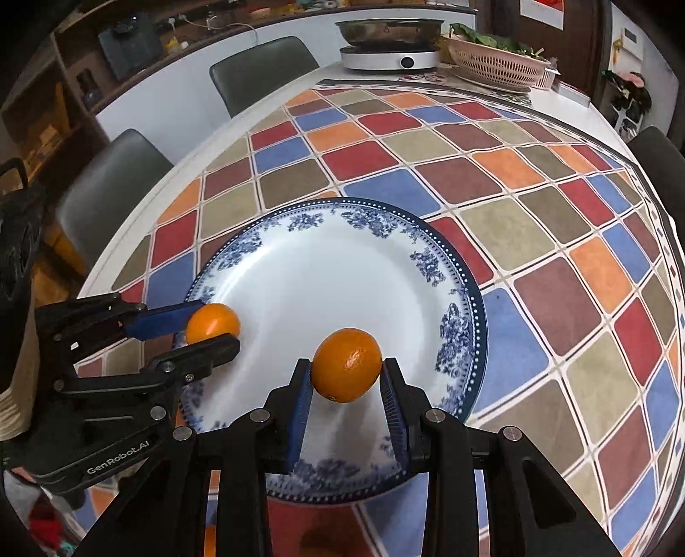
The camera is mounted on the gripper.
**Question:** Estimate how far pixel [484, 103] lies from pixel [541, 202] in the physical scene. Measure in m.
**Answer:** 0.272 m

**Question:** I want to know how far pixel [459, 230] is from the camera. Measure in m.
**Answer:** 0.192 m

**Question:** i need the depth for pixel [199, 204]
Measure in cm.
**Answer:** 27.2 cm

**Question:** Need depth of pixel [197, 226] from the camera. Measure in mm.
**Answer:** 251 mm

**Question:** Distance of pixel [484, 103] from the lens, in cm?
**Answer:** 31.7 cm

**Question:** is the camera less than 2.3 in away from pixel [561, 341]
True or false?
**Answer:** false

